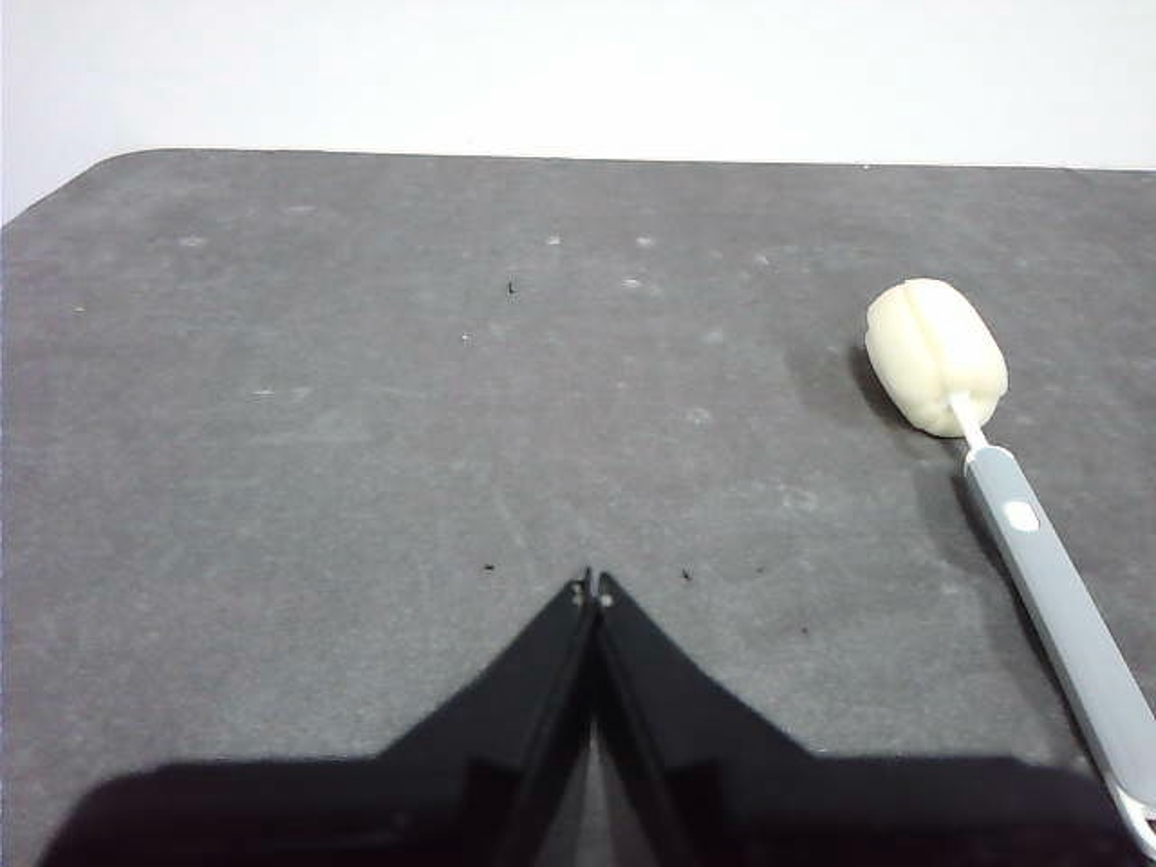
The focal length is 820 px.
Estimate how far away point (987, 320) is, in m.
0.48
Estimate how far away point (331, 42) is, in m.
0.65
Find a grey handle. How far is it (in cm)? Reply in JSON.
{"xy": [1109, 705], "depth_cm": 24.6}
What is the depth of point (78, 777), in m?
0.22
